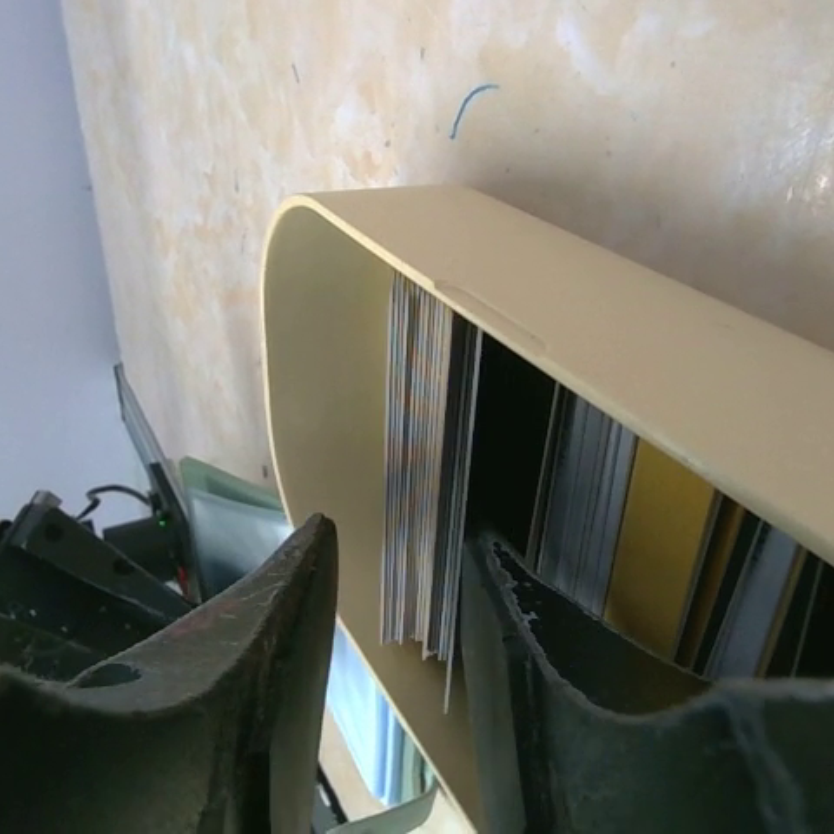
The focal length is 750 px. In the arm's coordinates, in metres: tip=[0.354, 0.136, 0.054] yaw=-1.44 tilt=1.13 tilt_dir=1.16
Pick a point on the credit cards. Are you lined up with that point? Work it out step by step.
Credit cards: pixel (417, 459)
Where the gripper would land if lowered vertically: (434, 515)
Offset right in the image ≈ -0.008 m
Offset up in the image ≈ 0.009 m
Image right, in the arm's axes = (cos(yaw), sin(yaw)) = (cos(-1.44), sin(-1.44)) = (0.130, -0.991)
Image up, in the arm's axes = (-sin(yaw), cos(yaw)) = (0.991, 0.130)
Move = offset right * image right + offset up * image up = -0.008 * (0.130, -0.991) + 0.009 * (0.991, 0.130) = (0.008, 0.009) m
Target = tip + move = (0.354, 0.136) + (0.008, 0.009) = (0.362, 0.145) m
Length of the move = sqrt(0.008^2 + 0.009^2) = 0.012 m
Lined up (within 0.02 m)? 0.012 < 0.02, so yes
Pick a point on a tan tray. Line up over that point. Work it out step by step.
Tan tray: pixel (758, 419)
Where the gripper would land if lowered vertically: (434, 515)
Offset right in the image ≈ 0.070 m
Offset up in the image ≈ 0.045 m
Image right, in the arm's axes = (cos(yaw), sin(yaw)) = (cos(-1.44), sin(-1.44)) = (0.130, -0.991)
Image up, in the arm's axes = (-sin(yaw), cos(yaw)) = (0.991, 0.130)
Move = offset right * image right + offset up * image up = 0.070 * (0.130, -0.991) + 0.045 * (0.991, 0.130) = (0.054, -0.064) m
Target = tip + move = (0.354, 0.136) + (0.054, -0.064) = (0.408, 0.072) m
Length of the move = sqrt(0.054^2 + (-0.064)^2) = 0.084 m
Lined up before moving (within 0.02 m)? 0.084 >= 0.02, so no
